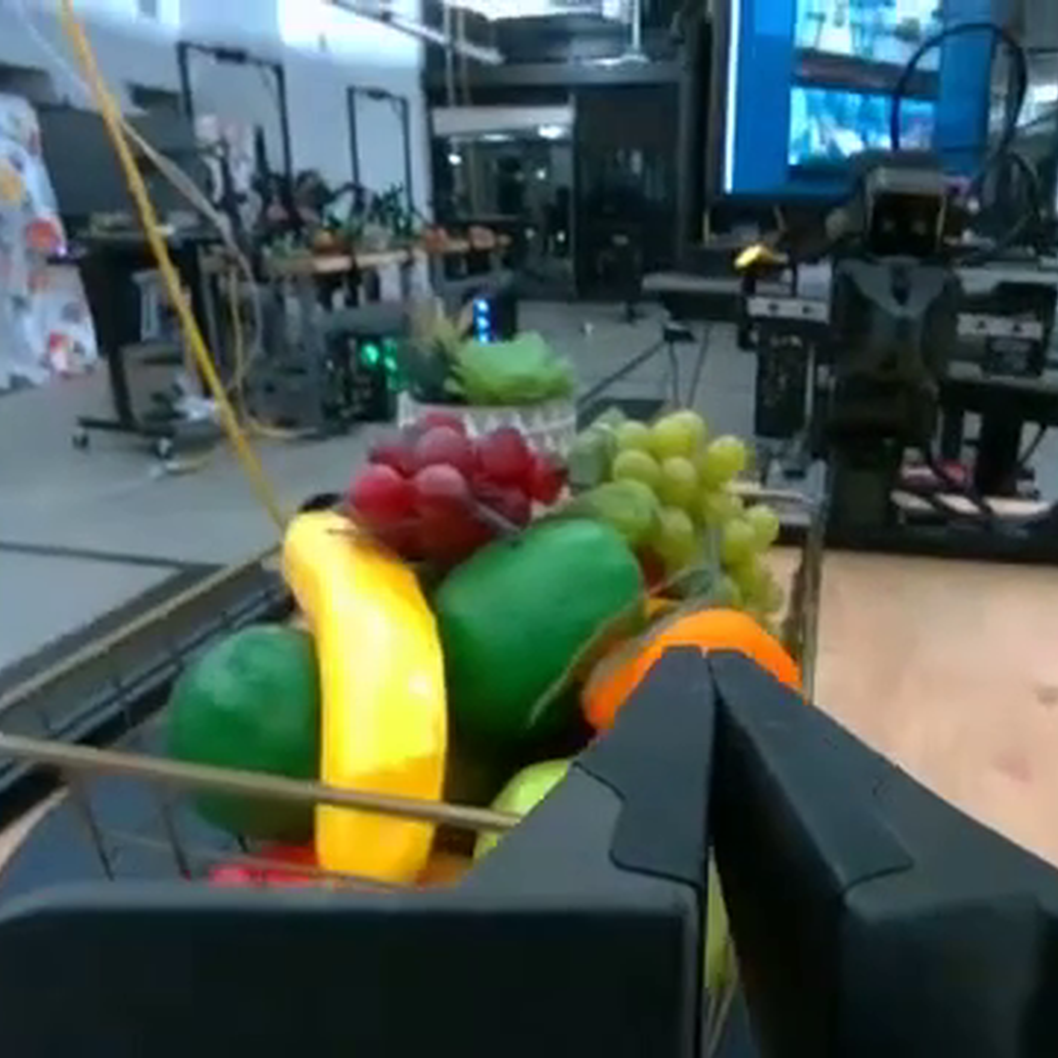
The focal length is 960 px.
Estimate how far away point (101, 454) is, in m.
4.37
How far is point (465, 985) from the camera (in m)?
0.04
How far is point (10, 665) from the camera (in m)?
2.40
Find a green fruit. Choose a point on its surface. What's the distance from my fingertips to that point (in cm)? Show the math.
Where the fingertips would meet: at (710, 704), depth ≈ 11.0 cm
Green fruit: at (518, 630), depth ≈ 29.5 cm
Ahead = object depth − fingertip depth = 29.5 − 11.0 = 18.5 cm
Right of the fingertips ≈ -4.2 cm
Down from the fingertips ≈ 1.0 cm
Distance = √(ahead² + right² + down²) = √(18.5² + (-4.2)² + 1.0²) = 19.0 cm
